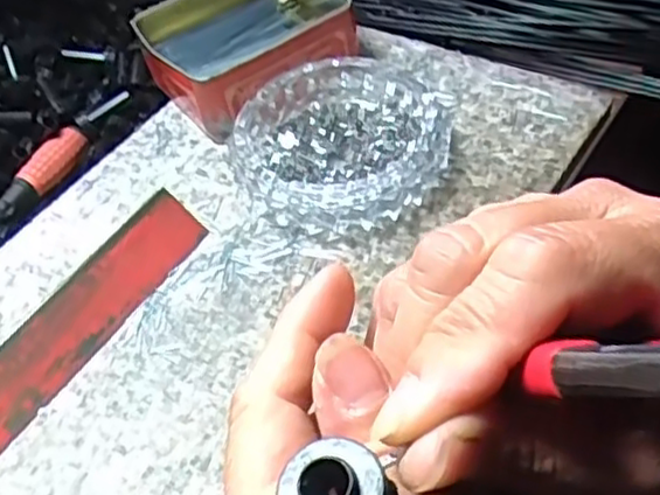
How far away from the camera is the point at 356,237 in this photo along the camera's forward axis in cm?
43.3

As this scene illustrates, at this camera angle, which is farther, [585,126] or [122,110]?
[122,110]

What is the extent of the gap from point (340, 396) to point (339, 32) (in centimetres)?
38.0

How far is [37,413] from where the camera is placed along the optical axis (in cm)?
38.7

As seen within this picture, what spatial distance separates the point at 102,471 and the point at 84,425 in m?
0.027

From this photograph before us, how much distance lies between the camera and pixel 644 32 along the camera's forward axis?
0.513m

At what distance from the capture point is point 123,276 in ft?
1.387

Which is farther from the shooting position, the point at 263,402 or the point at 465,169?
the point at 465,169

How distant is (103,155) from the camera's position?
51.7 centimetres

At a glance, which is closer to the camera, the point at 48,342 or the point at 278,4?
the point at 48,342

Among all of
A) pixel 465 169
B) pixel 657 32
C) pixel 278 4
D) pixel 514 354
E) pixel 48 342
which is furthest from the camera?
pixel 278 4

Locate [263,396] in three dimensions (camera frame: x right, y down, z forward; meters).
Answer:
(-0.014, 0.030, 0.162)

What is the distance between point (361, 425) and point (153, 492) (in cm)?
22.4

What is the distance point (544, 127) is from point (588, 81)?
5.5 centimetres

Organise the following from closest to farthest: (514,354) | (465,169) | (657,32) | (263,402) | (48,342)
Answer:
(514,354), (263,402), (48,342), (465,169), (657,32)

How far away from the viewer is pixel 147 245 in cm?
43.2

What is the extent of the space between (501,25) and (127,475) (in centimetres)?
37.8

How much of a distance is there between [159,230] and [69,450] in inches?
4.93

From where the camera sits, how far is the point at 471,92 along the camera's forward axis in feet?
1.644

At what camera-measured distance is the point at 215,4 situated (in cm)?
56.1

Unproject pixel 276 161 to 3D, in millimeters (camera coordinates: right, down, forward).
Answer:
(-31, -50, 464)

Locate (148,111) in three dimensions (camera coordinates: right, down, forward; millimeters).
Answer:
(-120, -90, 529)

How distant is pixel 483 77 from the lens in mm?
509
